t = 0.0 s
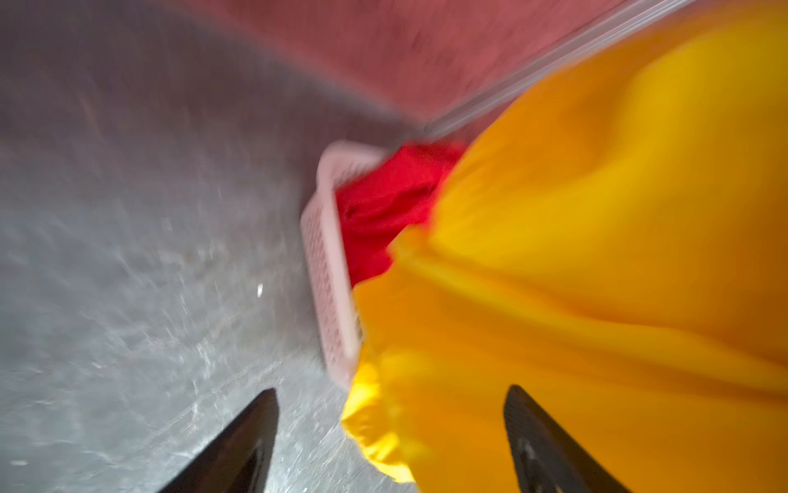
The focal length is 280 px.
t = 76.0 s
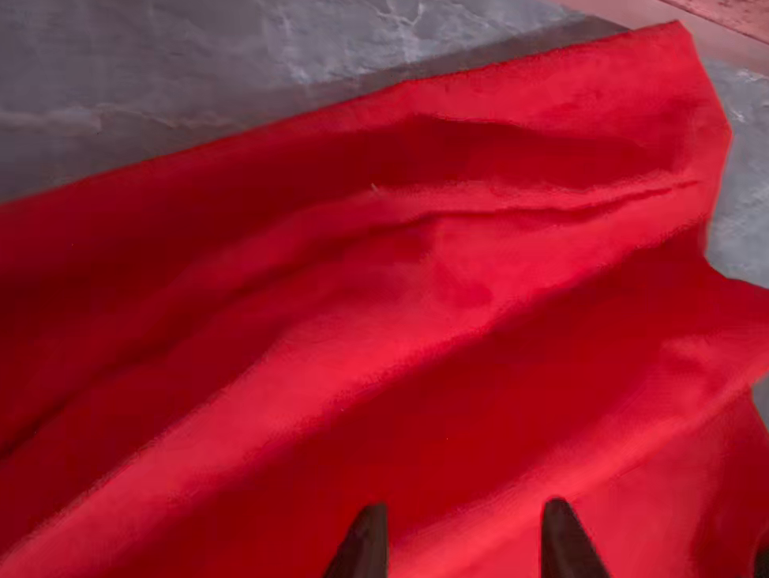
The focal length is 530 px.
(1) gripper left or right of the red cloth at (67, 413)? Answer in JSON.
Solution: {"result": "right"}
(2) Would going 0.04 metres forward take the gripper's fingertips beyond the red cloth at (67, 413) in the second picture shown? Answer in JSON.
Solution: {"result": true}
